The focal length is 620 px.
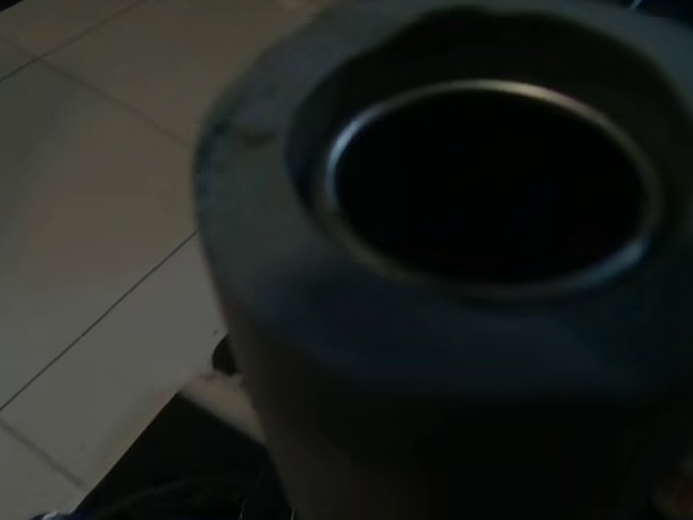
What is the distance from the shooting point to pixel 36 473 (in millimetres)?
803

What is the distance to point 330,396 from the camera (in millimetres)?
43

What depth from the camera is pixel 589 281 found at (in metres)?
0.047

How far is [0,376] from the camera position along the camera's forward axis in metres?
0.876

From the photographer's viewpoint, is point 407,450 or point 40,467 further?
point 40,467

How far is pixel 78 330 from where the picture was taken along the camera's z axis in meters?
0.931

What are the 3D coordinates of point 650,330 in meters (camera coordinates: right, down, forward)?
(0.021, 0.005, 0.043)

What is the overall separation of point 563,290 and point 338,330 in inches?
0.68

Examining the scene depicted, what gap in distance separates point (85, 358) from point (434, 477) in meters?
0.954

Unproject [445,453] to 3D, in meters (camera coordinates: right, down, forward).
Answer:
(0.007, 0.014, 0.044)

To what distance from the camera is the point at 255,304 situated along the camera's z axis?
0.045 metres

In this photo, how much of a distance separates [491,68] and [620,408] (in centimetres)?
3.2

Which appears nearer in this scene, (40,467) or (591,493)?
(591,493)

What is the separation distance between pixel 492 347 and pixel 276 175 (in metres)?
0.021

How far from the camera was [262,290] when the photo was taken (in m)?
0.045

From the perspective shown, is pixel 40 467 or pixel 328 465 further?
pixel 40 467

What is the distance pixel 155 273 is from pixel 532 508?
1013 millimetres

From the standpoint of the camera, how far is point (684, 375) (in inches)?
1.65

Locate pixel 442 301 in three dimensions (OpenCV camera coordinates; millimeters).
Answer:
(7, 3, 45)

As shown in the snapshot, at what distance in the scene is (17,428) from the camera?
0.835 meters
